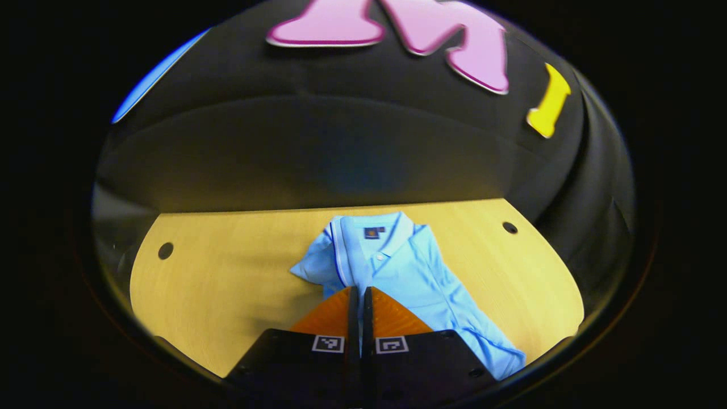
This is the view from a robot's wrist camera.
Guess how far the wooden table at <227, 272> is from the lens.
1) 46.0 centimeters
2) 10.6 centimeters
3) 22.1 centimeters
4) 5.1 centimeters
3
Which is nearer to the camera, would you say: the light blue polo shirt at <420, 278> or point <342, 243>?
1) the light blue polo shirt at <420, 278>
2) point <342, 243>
2
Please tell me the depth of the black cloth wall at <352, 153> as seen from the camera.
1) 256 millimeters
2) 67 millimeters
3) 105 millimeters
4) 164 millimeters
1
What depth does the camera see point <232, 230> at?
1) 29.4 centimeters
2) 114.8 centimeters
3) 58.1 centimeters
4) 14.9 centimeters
1
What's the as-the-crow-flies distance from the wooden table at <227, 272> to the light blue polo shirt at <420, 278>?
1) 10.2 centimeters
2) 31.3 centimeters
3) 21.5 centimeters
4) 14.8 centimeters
2
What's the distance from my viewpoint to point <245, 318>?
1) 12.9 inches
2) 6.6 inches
2
